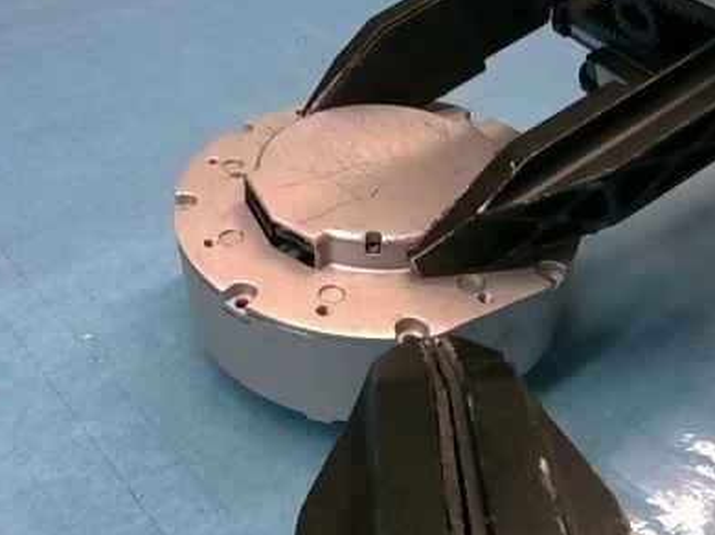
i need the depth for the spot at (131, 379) It's 17.9 centimetres away.
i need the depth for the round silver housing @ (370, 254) It's 14.7 centimetres away.
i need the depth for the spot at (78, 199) It's 23.5 centimetres away.
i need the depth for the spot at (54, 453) It's 16.1 centimetres away.
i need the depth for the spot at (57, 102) It's 28.3 centimetres away.
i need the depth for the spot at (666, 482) It's 16.0 centimetres away.
